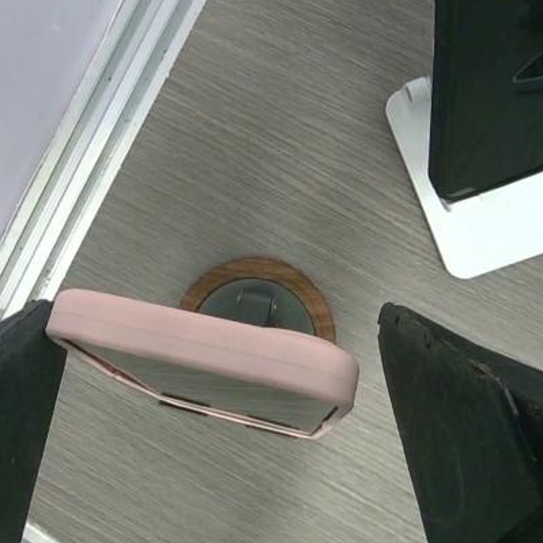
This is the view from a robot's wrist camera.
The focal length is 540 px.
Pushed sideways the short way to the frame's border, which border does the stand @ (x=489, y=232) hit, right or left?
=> right
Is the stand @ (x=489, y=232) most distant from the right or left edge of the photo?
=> left
